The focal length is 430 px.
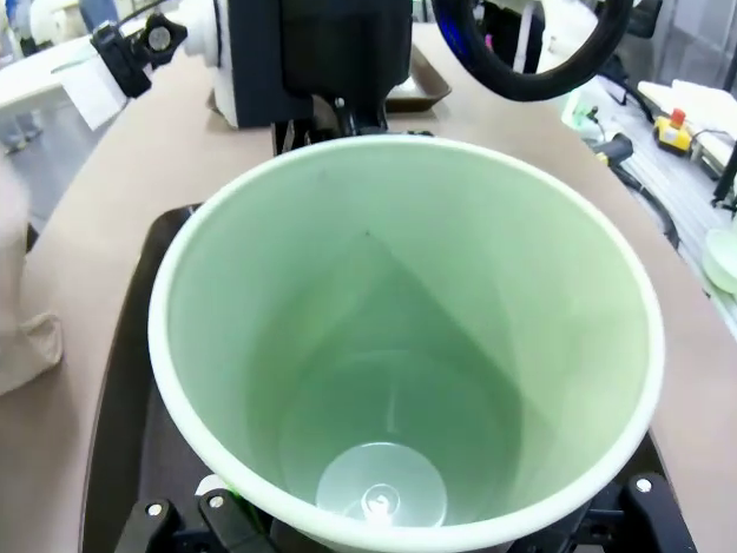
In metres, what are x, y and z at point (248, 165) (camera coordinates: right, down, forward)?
(-0.115, -0.106, 0.392)

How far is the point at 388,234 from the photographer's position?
13.1 centimetres

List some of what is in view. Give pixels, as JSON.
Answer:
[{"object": "cup", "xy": [395, 349]}]

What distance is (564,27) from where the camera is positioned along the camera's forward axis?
661 mm

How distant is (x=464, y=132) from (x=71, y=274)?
0.41 m

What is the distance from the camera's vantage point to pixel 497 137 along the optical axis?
0.45 m

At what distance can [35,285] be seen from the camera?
0.923 feet

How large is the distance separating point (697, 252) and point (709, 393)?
447mm

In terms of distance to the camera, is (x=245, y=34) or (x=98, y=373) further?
(x=98, y=373)

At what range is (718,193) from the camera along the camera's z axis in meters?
0.51

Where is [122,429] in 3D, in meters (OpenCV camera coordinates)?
(-0.131, 0.081, 0.191)

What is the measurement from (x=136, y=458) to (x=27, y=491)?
0.09 metres

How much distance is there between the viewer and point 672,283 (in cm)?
29.6

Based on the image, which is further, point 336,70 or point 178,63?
point 178,63

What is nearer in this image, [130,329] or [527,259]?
[527,259]

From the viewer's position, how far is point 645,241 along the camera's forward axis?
33.1 cm

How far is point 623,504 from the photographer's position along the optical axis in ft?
0.25

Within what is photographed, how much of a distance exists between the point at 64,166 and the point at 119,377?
2.73 m
